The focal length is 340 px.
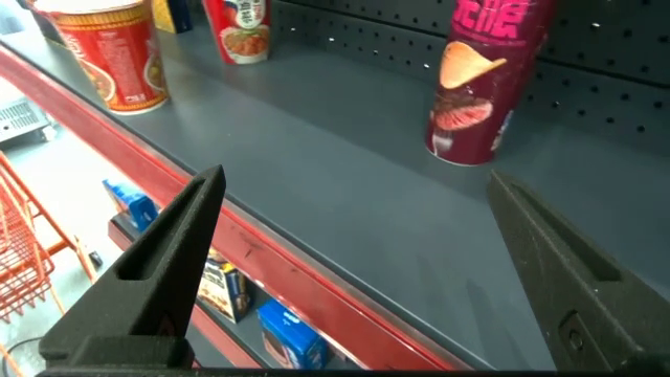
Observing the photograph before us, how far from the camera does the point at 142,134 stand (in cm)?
34.2

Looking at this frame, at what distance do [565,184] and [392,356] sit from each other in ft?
0.663

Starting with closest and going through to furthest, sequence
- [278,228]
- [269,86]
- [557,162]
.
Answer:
[278,228] < [557,162] < [269,86]

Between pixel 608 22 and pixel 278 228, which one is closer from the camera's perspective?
pixel 278 228

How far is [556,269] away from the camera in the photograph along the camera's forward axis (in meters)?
0.084

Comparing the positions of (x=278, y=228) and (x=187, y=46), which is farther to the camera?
(x=187, y=46)

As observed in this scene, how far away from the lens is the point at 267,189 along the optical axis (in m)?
0.283

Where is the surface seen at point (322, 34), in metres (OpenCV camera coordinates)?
(-0.016, -0.221, 0.492)

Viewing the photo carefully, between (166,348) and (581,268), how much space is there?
9.0 cm

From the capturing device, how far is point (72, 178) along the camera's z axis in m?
1.472

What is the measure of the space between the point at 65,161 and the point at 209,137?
1.627 metres

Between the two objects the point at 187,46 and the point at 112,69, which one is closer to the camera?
the point at 112,69

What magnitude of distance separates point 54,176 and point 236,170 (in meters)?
1.637

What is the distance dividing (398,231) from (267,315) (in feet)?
1.046

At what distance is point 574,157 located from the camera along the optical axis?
1.009ft

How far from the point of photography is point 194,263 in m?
0.094

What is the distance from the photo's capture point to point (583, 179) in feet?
0.937

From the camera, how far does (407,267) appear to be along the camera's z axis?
9.07 inches

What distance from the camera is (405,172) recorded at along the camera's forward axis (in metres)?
0.298

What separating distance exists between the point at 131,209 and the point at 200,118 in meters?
0.461

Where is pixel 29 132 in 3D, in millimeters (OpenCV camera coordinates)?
(-1493, -270, 1669)

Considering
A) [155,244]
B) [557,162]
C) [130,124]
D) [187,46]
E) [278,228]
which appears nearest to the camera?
[155,244]

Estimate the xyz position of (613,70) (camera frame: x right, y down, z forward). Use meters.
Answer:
(0.261, -0.109, 0.317)
